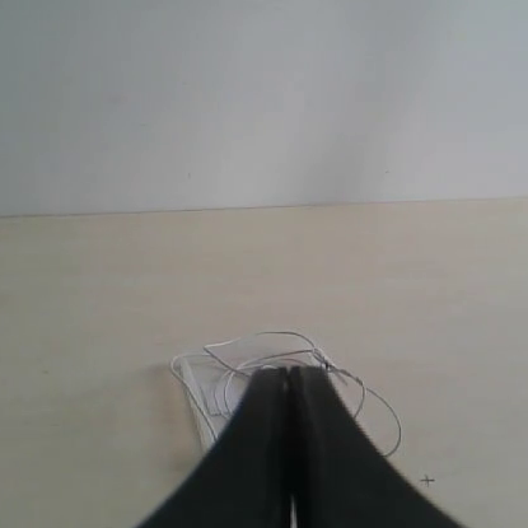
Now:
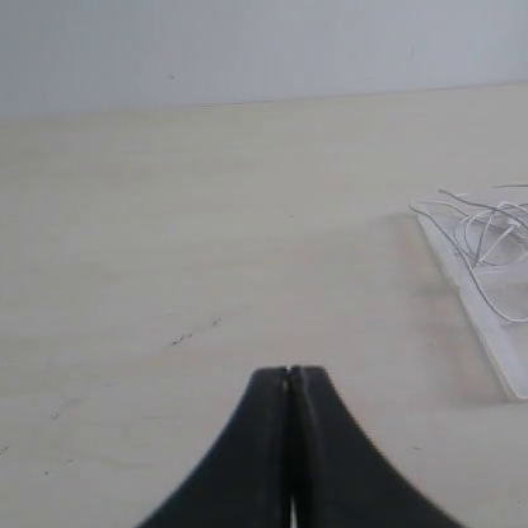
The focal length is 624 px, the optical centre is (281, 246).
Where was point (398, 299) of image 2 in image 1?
[150, 480]
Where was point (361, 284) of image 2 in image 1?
[113, 463]
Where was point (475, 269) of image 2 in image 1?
hidden
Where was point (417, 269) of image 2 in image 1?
[174, 438]
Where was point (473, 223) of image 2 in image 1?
[235, 375]
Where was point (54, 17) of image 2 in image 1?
out of view
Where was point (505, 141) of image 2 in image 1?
[271, 278]
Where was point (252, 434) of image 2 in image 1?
on the gripper
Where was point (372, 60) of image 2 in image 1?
[149, 183]
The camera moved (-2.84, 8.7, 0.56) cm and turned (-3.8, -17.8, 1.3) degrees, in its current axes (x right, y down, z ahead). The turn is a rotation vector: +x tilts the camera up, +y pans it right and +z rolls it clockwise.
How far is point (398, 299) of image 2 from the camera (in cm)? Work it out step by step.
In image 1: (150, 480)
Lens distortion: small
Corrected for the turn = (150, 480) rotated by (3.8, 17.8, -1.3) degrees = (351, 431)
Parallax in y = 431 - 299 = 132 px
Pixels from centre = 431 - 246 = 185 px
Depth = (focal length * move down - pixels from centre * move ahead) / parallax = (624 * 8.7 - 185 * 0.56) / 132 = (5428.8 - 103.6) / 132 = 5325.2 / 132 = 40.3 cm
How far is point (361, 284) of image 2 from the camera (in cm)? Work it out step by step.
In image 1: (113, 463)
Lens distortion: small
Corrected for the turn = (113, 463) rotated by (3.8, 17.8, -1.3) degrees = (316, 413)
Parallax in y = 413 - 284 = 129 px
Pixels from centre = 413 - 246 = 167 px
Depth = (focal length * move down - pixels from centre * move ahead) / parallax = (624 * 8.7 - 167 * 0.56) / 129 = (5428.8 - 93.52) / 129 = 5335.28 / 129 = 41.4 cm
